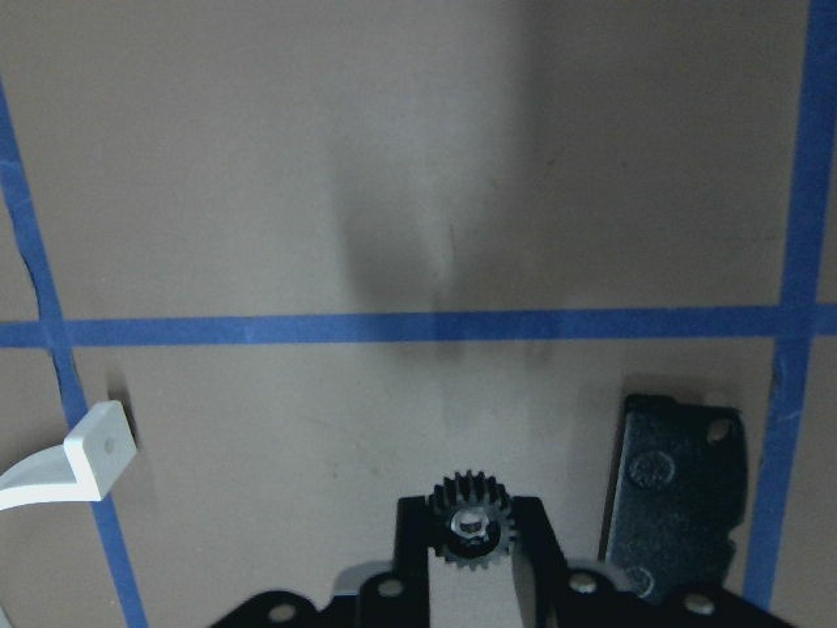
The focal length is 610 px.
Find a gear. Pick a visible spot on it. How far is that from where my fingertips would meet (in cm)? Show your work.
Where the fingertips would meet: at (469, 534), depth ≈ 16.0 cm
Gear: at (468, 506), depth ≈ 14.7 cm
Ahead = object depth − fingertip depth = 14.7 − 16.0 = -1.3 cm
Right of the fingertips ≈ -0.1 cm
Down from the fingertips ≈ -1.1 cm
Straight-line distance = √(ahead² + right² + down²) = √((-1.3)² + (-0.1)² + (-1.1)²) = 1.7 cm
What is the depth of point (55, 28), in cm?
17.8
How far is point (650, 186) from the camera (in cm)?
17.3
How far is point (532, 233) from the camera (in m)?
0.182
